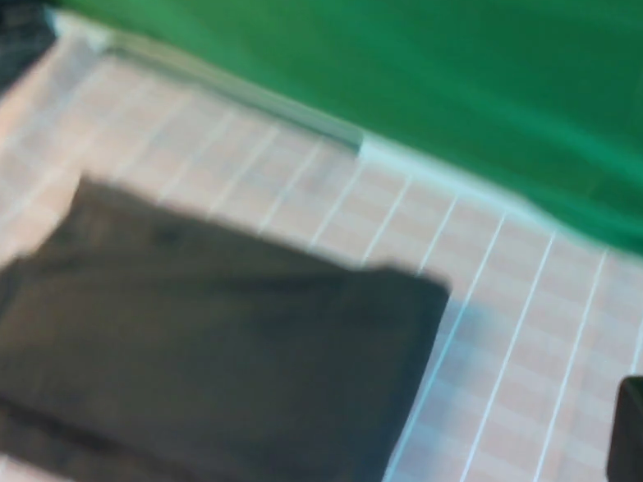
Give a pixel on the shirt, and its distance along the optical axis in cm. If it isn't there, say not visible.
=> [184, 355], 59.2 cm
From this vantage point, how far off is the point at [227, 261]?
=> The point at [227, 261] appears at a camera distance of 66.5 cm.
